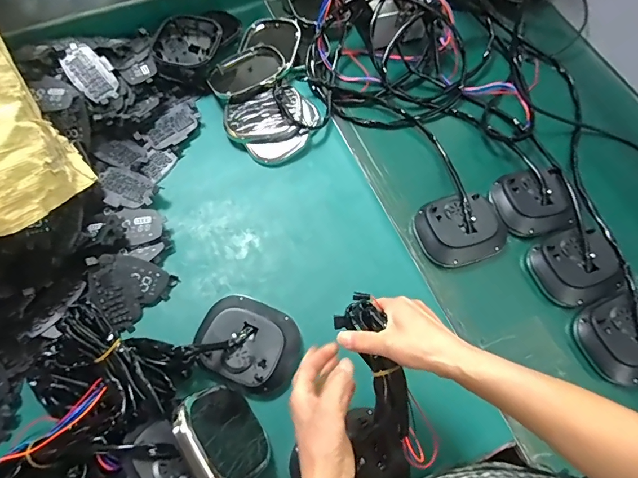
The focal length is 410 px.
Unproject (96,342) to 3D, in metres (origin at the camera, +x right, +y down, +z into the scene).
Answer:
(-0.271, 0.126, 0.495)

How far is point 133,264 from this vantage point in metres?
0.611

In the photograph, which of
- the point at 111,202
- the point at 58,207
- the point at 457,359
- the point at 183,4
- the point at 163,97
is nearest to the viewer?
the point at 457,359

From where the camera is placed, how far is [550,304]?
2.072ft

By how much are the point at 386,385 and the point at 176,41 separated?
0.744 meters

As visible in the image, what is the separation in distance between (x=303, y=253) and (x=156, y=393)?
0.903 ft

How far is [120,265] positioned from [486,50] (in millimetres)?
798

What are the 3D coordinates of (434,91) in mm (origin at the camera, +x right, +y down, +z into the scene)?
(230, -295, 815)

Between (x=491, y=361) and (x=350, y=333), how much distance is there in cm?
13.3

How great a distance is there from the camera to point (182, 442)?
0.421 meters

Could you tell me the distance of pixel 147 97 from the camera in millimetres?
741

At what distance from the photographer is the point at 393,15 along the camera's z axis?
0.784 metres

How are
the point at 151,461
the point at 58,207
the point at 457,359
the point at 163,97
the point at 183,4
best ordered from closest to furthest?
the point at 457,359, the point at 151,461, the point at 58,207, the point at 163,97, the point at 183,4

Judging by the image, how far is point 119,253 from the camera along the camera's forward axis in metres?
0.620

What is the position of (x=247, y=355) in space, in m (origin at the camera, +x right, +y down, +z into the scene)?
(-0.097, 0.158, 0.555)

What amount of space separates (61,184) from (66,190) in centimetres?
1.4

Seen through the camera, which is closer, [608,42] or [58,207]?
[58,207]

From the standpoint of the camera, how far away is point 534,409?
33.7cm

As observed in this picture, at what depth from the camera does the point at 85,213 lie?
65.2 centimetres

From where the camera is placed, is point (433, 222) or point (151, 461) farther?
point (433, 222)

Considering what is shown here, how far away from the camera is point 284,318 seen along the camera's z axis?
59.0 cm

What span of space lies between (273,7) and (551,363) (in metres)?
0.881

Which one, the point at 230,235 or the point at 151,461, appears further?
the point at 230,235
